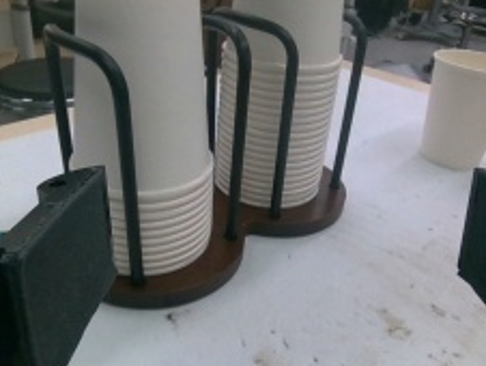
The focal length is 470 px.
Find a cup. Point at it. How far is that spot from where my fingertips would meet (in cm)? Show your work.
Where the fingertips would meet: at (285, 220), depth ≈ 11.4 cm
Cup: at (478, 76), depth ≈ 36.8 cm
Ahead = object depth - fingertip depth = 36.8 - 11.4 = 25.4 cm
Right of the fingertips ≈ 17.5 cm
Down from the fingertips ≈ -9.7 cm
Distance = sqrt(ahead^2 + right^2 + down^2) = sqrt(25.4^2 + 17.5^2 + (-9.7)^2) = 32.3 cm
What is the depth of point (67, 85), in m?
1.13
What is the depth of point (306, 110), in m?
0.28
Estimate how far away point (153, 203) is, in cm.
22.4
